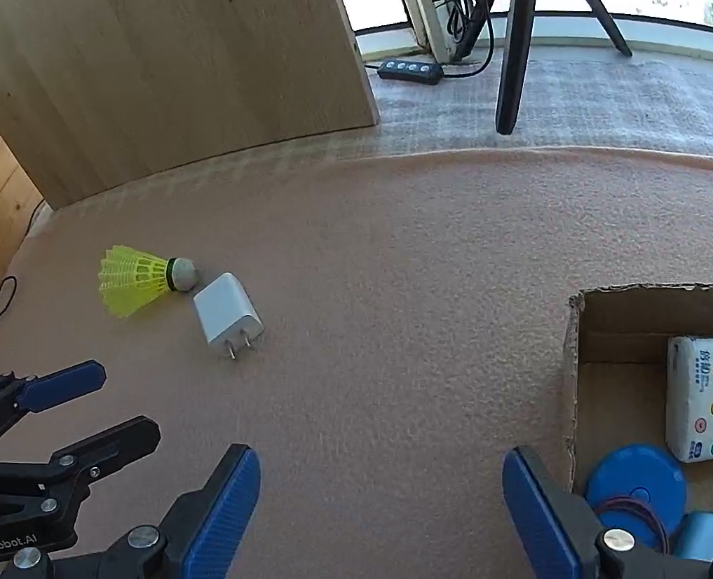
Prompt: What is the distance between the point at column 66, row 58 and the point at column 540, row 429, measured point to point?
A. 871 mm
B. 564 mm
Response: B.

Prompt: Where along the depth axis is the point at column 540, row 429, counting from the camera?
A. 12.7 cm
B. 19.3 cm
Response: B.

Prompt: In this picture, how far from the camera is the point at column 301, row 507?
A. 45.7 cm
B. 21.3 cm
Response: B.

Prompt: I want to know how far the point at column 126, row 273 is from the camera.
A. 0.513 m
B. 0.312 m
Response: B.

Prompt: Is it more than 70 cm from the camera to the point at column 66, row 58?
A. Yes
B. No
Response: B.

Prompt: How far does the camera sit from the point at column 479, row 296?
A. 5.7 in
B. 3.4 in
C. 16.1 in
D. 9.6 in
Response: D.

